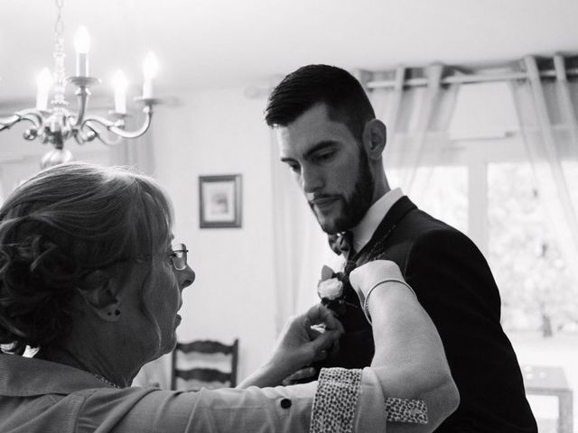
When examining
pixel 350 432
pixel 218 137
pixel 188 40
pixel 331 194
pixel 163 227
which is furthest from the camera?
pixel 218 137

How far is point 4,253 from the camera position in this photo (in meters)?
0.98

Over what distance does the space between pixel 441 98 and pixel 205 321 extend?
2455 millimetres

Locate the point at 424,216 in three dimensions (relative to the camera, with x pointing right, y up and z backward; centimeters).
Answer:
(28, 0, -149)

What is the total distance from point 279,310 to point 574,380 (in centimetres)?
208

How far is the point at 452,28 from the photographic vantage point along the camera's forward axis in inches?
166

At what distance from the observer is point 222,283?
221 inches

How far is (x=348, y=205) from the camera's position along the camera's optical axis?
5.28ft

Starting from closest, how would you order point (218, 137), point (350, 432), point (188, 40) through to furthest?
point (350, 432)
point (188, 40)
point (218, 137)

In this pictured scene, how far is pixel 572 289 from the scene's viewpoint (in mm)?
4949

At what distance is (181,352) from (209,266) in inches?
27.1

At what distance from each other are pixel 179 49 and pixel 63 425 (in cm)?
400

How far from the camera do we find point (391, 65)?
5035 mm

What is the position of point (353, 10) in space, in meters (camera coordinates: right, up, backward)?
(0.35, 1.12, -3.92)

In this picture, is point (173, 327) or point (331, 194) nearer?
point (173, 327)

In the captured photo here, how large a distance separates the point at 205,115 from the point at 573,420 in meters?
3.46

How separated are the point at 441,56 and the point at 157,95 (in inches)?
90.6

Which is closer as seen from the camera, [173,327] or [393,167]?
[173,327]

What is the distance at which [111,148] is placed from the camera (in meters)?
5.84

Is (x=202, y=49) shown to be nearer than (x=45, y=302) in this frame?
No

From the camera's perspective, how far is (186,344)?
5461mm

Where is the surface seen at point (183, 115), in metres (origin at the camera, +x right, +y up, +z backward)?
(-0.84, 0.81, -5.74)

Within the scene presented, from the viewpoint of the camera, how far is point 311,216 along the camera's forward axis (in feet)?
17.0
